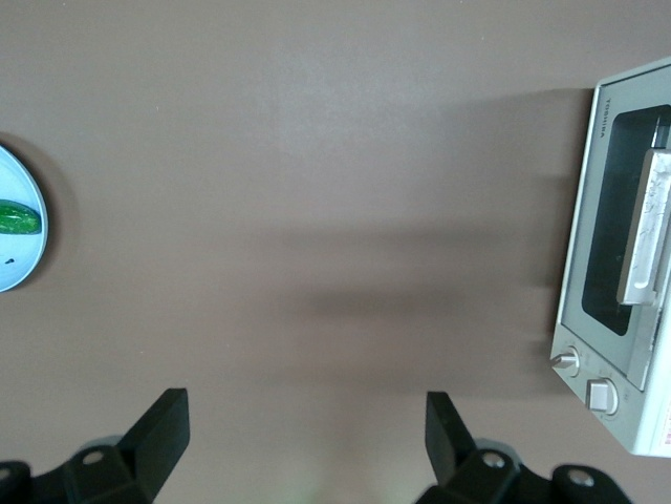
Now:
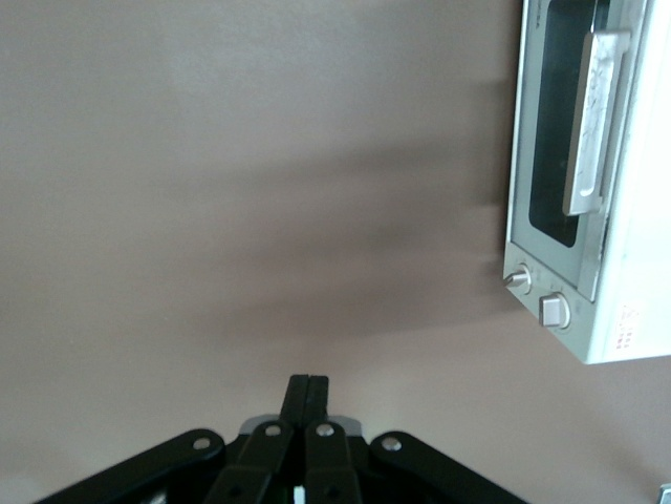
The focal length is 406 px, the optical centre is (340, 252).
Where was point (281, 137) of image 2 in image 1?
[360, 200]
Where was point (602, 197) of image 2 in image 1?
[656, 292]
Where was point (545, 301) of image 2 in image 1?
[593, 385]
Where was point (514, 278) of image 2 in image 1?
[562, 359]
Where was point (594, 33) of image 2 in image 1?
[655, 150]
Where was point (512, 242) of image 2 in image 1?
[562, 324]
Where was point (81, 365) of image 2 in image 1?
[144, 376]
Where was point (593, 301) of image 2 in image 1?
[643, 391]
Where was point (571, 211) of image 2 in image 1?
[625, 301]
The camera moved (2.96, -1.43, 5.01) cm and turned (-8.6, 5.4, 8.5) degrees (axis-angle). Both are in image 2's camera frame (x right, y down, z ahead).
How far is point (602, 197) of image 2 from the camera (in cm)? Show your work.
In image 1: (656, 292)
Lens distortion: small
Without the rotation = (656, 292) rotated by (8.6, -5.4, -8.5) degrees = (598, 189)
Disparity in y = 189 - 197 = -8 px, too small to triangulate
Estimated depth ≈ 32.2 cm
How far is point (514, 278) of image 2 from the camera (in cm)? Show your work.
In image 1: (562, 359)
Lens distortion: small
Without the rotation = (562, 359) rotated by (8.6, -5.4, -8.5) degrees = (519, 264)
Disparity in y = 264 - 278 = -14 px
Pixels from centre = 264 - 252 = 12 px
Depth = (focal length · move down - pixels from centre · move ahead) / disparity = (406 · (-1.43) - 12 · 5.01) / (-14) = (-580.58 - 60.12) / (-14) = -640.7 / (-14) = 45.8 cm
